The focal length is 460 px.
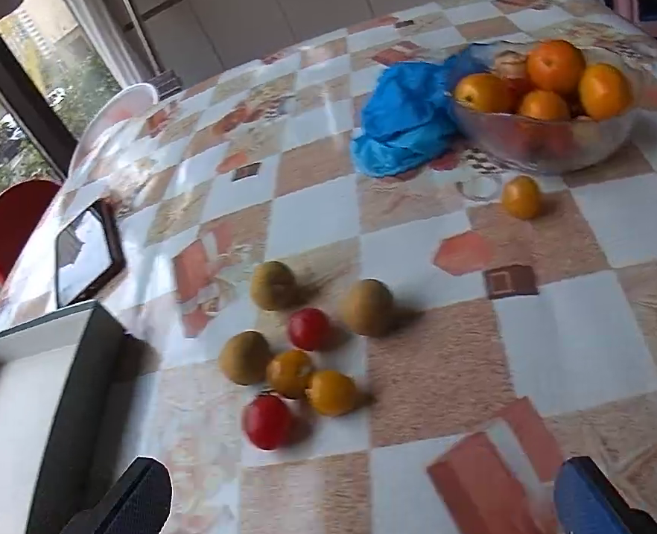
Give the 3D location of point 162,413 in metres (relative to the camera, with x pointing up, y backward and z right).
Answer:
(-0.079, -0.235, -0.094)

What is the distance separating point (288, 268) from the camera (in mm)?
248

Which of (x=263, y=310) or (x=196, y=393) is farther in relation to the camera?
(x=263, y=310)

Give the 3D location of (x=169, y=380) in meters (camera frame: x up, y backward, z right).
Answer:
(-0.064, -0.250, -0.094)

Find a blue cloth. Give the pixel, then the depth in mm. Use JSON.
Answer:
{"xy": [410, 117], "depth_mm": 291}

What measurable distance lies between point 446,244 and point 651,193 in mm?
127

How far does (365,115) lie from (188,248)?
161 millimetres

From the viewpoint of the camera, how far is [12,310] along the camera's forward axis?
0.406m

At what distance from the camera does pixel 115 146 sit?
605mm

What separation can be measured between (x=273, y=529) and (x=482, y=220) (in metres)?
0.190

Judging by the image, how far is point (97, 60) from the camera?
154.3 cm

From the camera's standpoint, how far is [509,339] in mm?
189

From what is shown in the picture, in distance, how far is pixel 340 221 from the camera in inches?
11.28

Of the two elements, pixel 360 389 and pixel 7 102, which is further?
pixel 7 102

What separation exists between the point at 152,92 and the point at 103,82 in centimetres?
67.4

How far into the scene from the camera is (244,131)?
0.442 metres

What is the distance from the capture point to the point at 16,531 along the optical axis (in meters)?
0.211

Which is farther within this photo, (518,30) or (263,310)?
(518,30)

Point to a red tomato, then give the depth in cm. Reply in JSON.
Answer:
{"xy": [268, 421], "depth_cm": 18.8}

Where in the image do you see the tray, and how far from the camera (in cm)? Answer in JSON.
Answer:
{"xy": [97, 337], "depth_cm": 26.5}
